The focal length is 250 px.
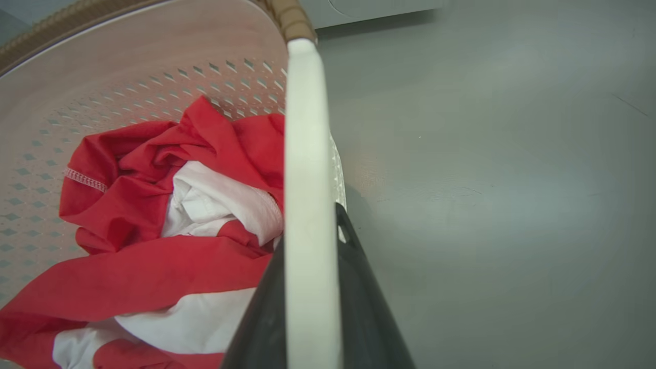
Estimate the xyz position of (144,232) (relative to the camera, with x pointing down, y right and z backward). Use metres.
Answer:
(0.037, -0.140, -0.189)

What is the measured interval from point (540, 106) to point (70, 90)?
448 millimetres

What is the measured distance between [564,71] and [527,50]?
51mm

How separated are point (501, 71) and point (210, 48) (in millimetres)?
317

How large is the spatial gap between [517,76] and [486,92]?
58 mm

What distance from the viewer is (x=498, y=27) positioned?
33.1 cm

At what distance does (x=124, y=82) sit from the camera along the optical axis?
18.8 cm

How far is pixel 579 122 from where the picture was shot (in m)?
0.29

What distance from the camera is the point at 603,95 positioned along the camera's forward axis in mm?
291

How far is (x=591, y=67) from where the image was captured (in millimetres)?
300

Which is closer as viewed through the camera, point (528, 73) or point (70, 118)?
point (70, 118)

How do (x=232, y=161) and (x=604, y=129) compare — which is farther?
(x=604, y=129)

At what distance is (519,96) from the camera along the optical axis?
0.29 meters

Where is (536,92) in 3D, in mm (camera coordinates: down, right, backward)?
(-109, 247, -301)

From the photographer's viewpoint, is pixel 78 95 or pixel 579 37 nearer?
pixel 78 95

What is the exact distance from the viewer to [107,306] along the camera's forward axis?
14.8 centimetres

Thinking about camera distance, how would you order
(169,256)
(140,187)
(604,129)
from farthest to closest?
1. (604,129)
2. (140,187)
3. (169,256)

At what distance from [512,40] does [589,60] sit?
0.306 ft

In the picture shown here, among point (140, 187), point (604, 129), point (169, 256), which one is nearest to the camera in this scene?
point (169, 256)

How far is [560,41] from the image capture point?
314 millimetres

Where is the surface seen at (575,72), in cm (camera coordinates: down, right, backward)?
(-13.6, 30.0, -30.4)

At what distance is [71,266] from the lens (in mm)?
160

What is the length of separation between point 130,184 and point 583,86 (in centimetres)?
48.5
